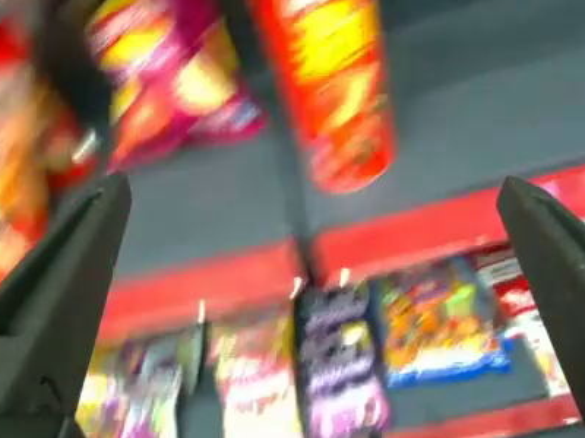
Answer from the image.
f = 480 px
Estimate depth: the red can. Give it in inches. A rough figure will do. Say it as you would aloud.
twelve inches
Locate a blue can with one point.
not visible
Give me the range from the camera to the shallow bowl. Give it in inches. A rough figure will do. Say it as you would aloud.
no shallow bowl in view
